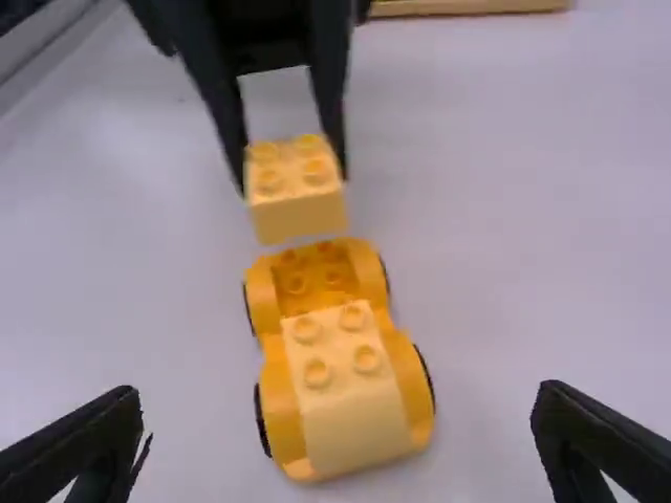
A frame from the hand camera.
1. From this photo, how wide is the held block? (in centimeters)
approx. 3.2 cm
